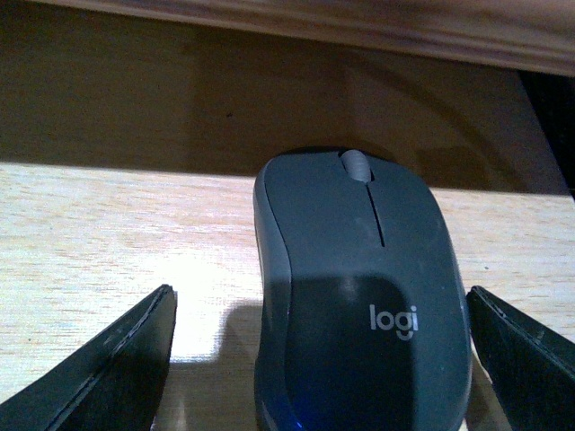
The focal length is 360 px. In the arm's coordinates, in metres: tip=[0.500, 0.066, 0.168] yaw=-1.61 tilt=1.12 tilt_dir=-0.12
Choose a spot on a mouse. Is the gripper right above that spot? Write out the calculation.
Mouse: pixel (366, 345)
Going straight down, the gripper lands at: (315, 299)
Offset right in the image: about 0.009 m
Offset up in the image: about -0.015 m
Image right, in the arm's axes = (cos(yaw), sin(yaw)) = (cos(-1.61), sin(-1.61)) = (-0.039, -0.999)
Image up, in the arm's axes = (-sin(yaw), cos(yaw)) = (0.999, -0.039)
Move = offset right * image right + offset up * image up = 0.009 * (-0.039, -0.999) + (-0.015) * (0.999, -0.039) = (-0.015, -0.008) m
Target = tip + move = (0.500, 0.066) + (-0.015, -0.008) = (0.485, 0.058) m
Length of the move = sqrt((-0.015)^2 + (-0.008)^2) = 0.017 m
Lined up (within 0.02 m)? 0.017 < 0.02, so yes
